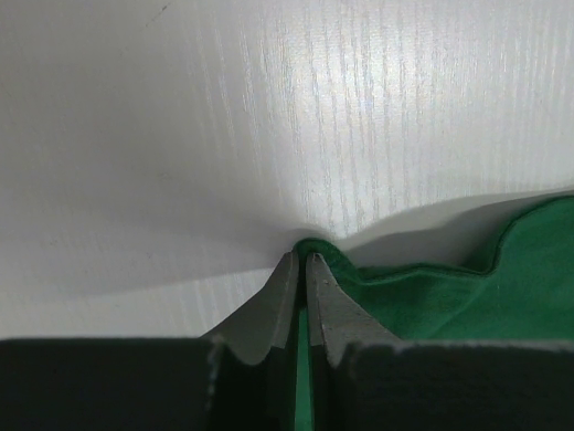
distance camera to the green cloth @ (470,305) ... 6.8 in
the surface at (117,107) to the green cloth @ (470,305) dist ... 5.8 in
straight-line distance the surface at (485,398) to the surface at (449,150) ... 5.1 in
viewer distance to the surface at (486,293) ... 6.7 in
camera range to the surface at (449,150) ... 5.8 in
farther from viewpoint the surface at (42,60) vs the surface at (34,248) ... the surface at (34,248)
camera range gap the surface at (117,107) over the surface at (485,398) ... 3.8 in
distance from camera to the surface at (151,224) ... 5.6 in
